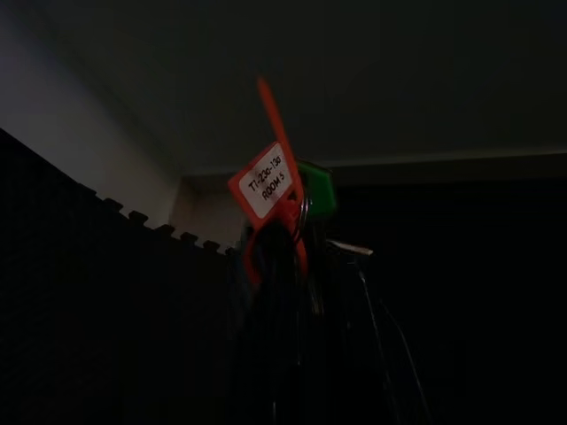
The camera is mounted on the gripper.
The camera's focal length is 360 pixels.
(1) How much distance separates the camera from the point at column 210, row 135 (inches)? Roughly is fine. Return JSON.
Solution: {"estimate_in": 32}
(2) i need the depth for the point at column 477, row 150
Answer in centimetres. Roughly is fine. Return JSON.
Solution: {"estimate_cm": 81}
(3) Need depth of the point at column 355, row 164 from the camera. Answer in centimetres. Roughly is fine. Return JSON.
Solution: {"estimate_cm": 86}
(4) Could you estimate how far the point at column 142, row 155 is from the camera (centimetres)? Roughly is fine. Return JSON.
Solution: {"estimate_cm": 87}
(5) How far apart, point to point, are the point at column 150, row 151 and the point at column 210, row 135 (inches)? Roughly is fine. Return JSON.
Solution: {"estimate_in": 6}
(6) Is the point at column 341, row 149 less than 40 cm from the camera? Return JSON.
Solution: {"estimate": false}
